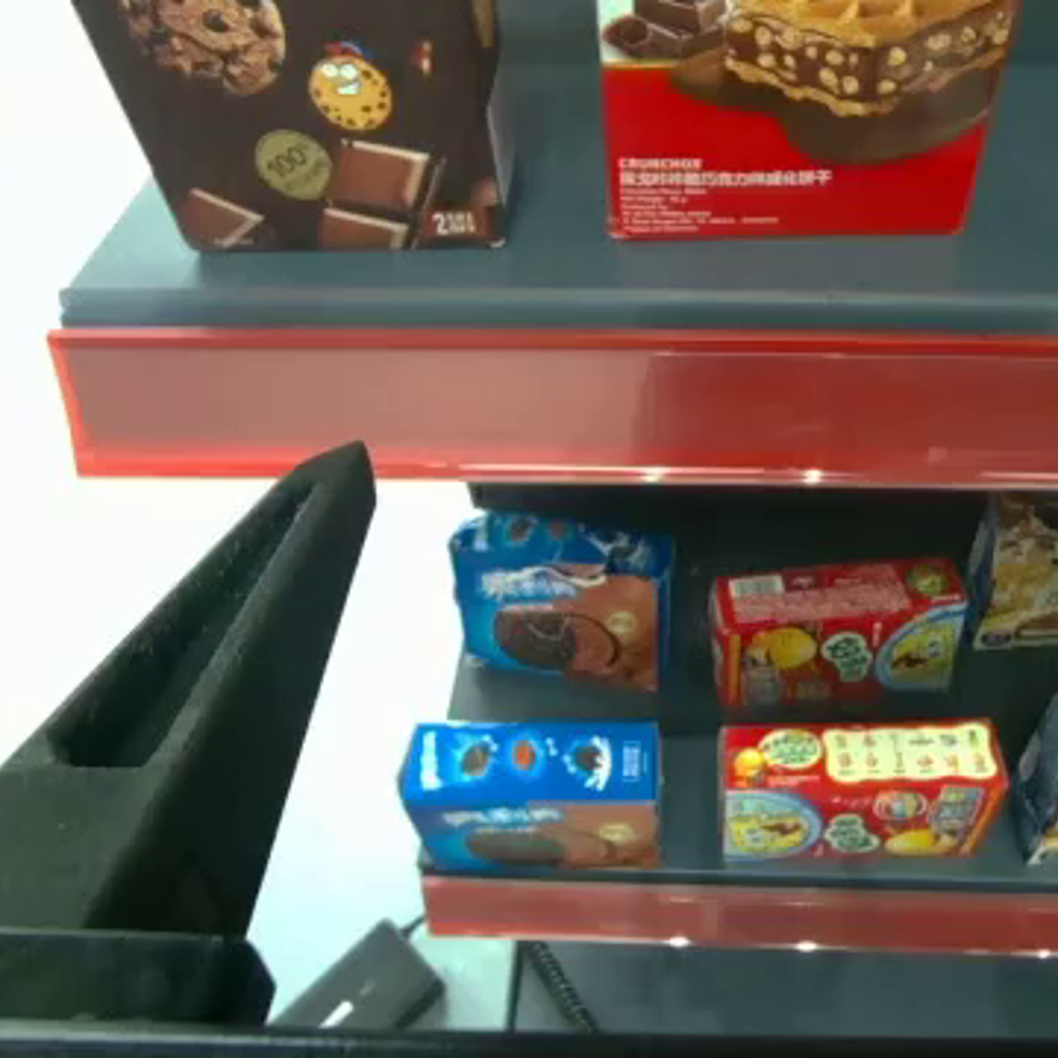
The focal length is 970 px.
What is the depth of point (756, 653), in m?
0.562
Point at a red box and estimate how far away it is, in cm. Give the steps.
Location: (830, 633)
Endpoints: (711, 641), (963, 623)
Span in the image = sqrt((963 - 711)^2 + (641 - 623)^2) = 253 px
Physical span ≈ 14.4 cm
Distance from the camera = focal length * physical span / span in the image = 970 * 14.4 / 253 = 55.2 cm
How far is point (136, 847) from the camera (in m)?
0.072
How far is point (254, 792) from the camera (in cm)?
9.2
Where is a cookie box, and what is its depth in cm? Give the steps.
Location: (841, 792)
Endpoints: (724, 794), (1004, 787)
Span in the image = sqrt((1004 - 724)^2 + (794 - 787)^2) = 280 px
Physical span ≈ 14.4 cm
Distance from the camera = focal length * physical span / span in the image = 970 * 14.4 / 280 = 49.9 cm
